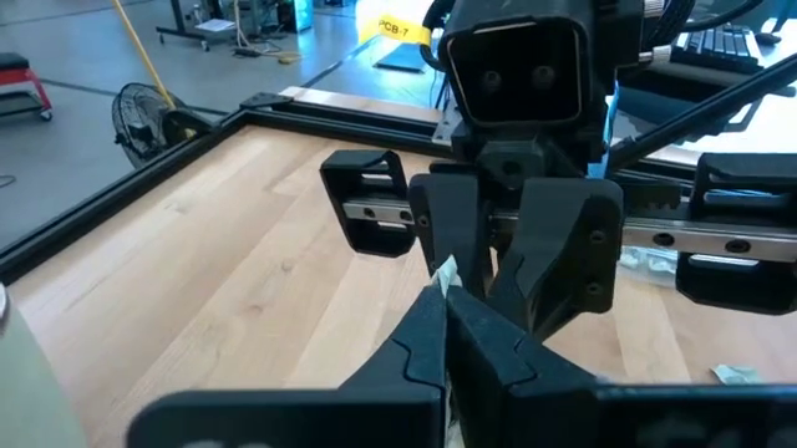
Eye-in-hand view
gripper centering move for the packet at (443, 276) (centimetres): right by 0.2, up by 0.2
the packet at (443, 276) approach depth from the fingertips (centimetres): 1.0
